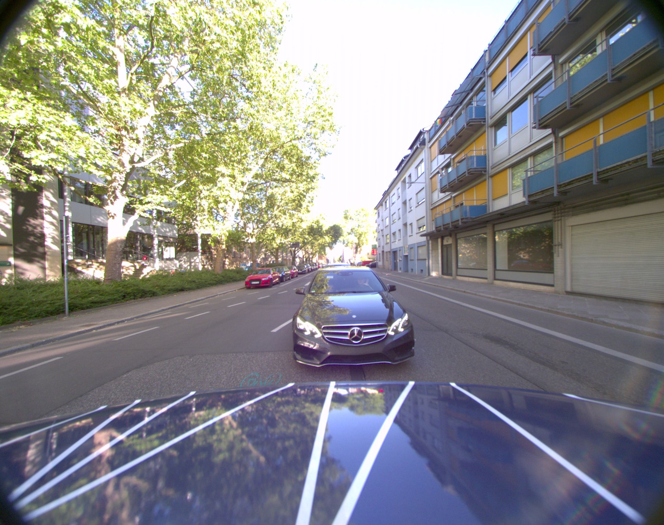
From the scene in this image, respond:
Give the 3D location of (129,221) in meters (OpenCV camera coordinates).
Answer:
(-9.36, -2.02, 10.73)

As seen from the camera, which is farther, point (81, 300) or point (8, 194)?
point (8, 194)

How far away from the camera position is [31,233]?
12854 mm

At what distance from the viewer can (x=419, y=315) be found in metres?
7.28

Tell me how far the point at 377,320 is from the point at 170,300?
1214 centimetres

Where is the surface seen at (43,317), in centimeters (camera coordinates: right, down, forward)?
(-861, 156, 693)

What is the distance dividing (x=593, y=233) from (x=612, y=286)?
1.84m

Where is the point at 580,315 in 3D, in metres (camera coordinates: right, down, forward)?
(6.98, 1.42, 6.58)

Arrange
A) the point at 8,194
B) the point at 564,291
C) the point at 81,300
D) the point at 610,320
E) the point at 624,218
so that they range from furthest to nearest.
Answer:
the point at 8,194, the point at 564,291, the point at 81,300, the point at 624,218, the point at 610,320

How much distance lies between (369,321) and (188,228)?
4573 centimetres

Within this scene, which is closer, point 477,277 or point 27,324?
point 27,324

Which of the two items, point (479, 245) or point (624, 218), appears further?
point (479, 245)

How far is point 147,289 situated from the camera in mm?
11262

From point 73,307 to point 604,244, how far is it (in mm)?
17550

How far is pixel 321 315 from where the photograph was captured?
358cm

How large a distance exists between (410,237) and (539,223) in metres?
17.2

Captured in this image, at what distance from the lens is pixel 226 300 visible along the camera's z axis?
11812 millimetres

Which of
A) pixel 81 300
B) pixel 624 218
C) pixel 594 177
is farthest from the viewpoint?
pixel 81 300

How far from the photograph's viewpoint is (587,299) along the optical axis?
811 cm

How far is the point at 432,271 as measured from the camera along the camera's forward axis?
20866 millimetres

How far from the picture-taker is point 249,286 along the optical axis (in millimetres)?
15776

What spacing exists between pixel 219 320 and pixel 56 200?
16.0 m

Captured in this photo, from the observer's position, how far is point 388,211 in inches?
1479
